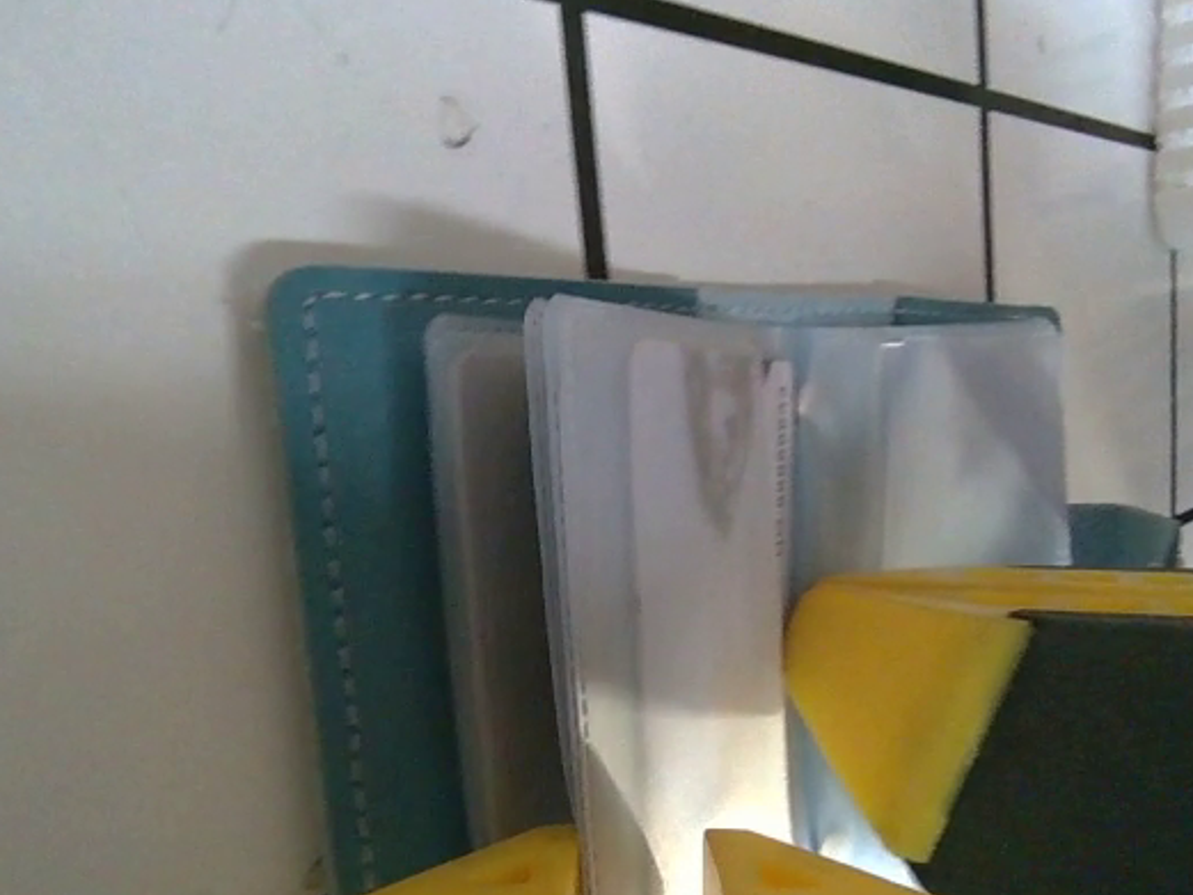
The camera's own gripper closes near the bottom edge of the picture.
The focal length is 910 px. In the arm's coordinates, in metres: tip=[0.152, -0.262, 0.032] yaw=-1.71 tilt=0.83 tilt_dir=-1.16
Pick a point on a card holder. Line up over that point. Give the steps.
Card holder: pixel (372, 607)
Spot straight below the gripper: (605, 853)
Offset right in the image ≈ -0.019 m
Offset up in the image ≈ 0.027 m
Image right, in the arm's axes = (cos(yaw), sin(yaw)) = (cos(-1.71), sin(-1.71)) = (-0.139, -0.990)
Image up, in the arm's axes = (-sin(yaw), cos(yaw)) = (0.990, -0.139)
Move = offset right × image right + offset up × image up = -0.019 × (-0.139, -0.990) + 0.027 × (0.990, -0.139) = (0.029, 0.015) m
Target = tip + move = (0.152, -0.262) + (0.029, 0.015) = (0.181, -0.247) m
Length of the move = √(0.029² + 0.015²) = 0.033 m
Lined up before moving (within 0.02 m)? 0.033 ≥ 0.02, so no
